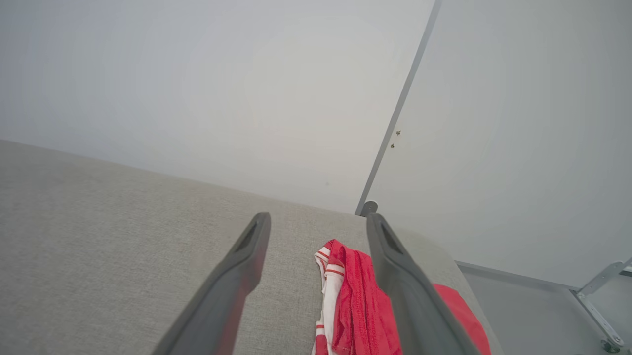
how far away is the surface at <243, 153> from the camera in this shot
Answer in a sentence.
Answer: The range from the camera to the surface at <243, 153> is 625 mm.
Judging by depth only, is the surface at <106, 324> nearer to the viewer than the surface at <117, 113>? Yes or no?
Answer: Yes.
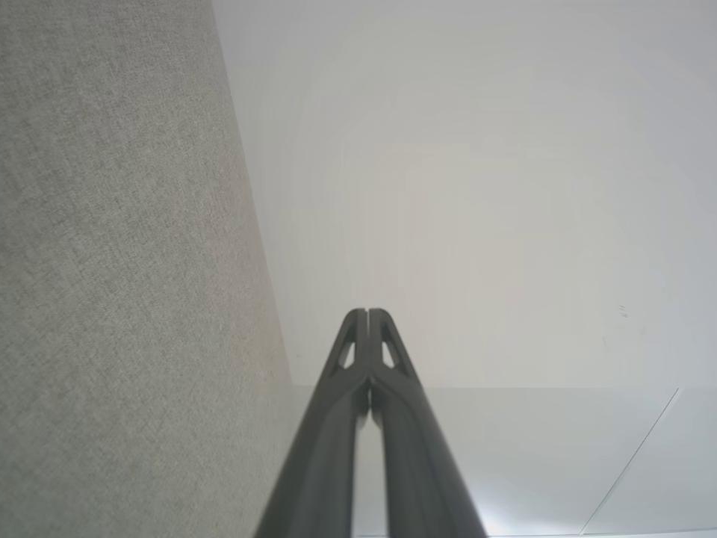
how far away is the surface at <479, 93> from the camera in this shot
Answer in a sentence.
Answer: The range from the camera to the surface at <479, 93> is 384 mm.
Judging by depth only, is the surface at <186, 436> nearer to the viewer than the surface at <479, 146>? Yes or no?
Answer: Yes.
